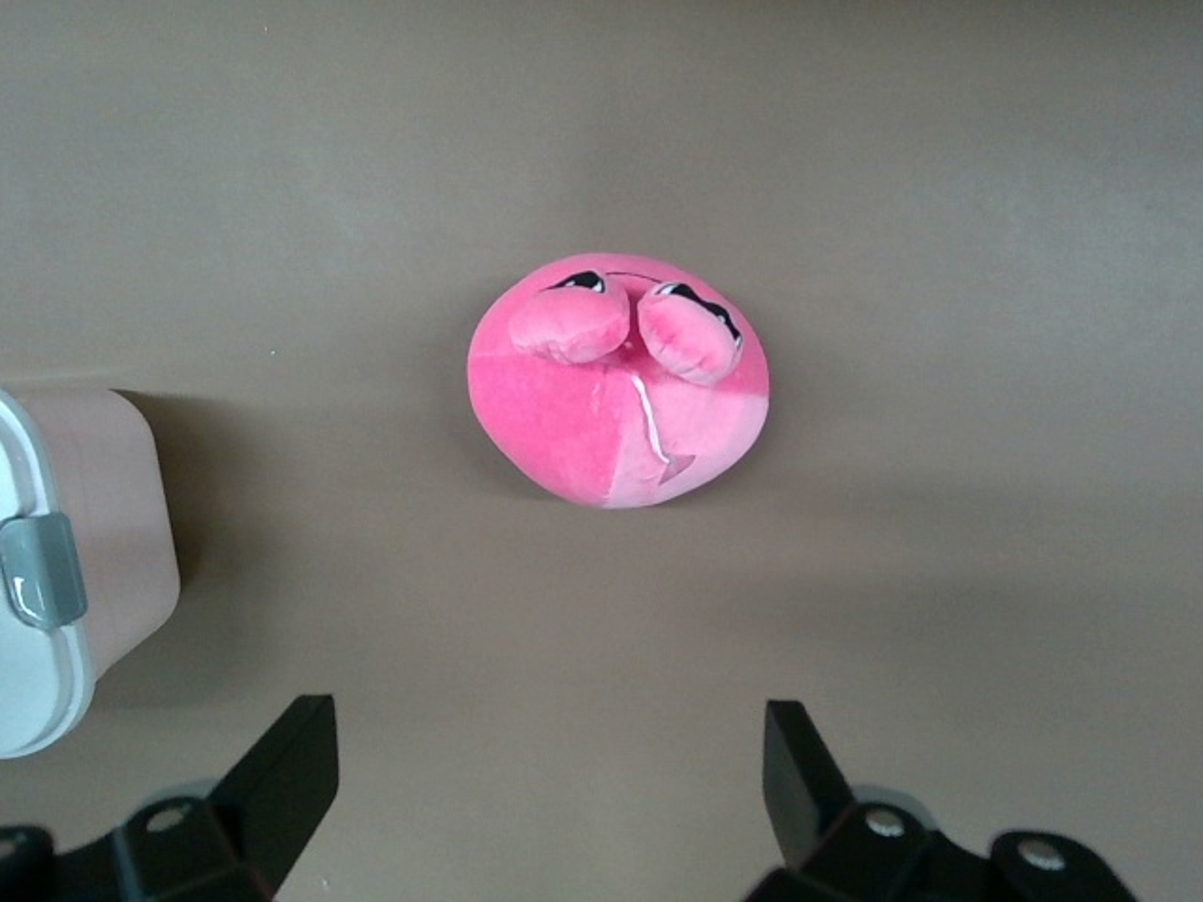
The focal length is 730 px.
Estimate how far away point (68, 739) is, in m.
0.600
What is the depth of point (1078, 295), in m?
0.497
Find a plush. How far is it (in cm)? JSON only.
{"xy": [621, 376], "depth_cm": 38.1}
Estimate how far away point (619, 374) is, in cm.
38.1
